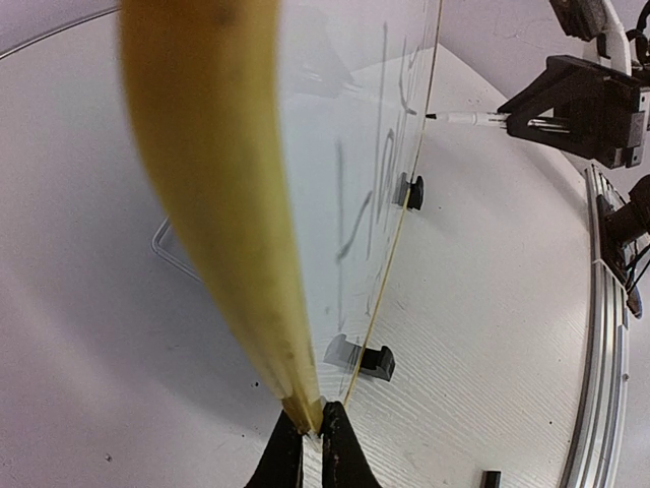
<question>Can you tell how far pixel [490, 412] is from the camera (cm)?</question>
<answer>~23.0 centimetres</answer>
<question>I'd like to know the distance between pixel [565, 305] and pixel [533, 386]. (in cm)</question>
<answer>~13.2 centimetres</answer>
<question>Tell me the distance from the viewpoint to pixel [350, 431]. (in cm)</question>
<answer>~7.6 centimetres</answer>
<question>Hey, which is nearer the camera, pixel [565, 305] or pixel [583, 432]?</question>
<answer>pixel [583, 432]</answer>
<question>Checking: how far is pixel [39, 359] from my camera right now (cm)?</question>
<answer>~14.7 centimetres</answer>
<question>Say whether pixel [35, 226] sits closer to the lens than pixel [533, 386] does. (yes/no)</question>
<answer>yes</answer>
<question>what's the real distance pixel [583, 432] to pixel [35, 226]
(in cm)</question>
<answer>~51.7 centimetres</answer>
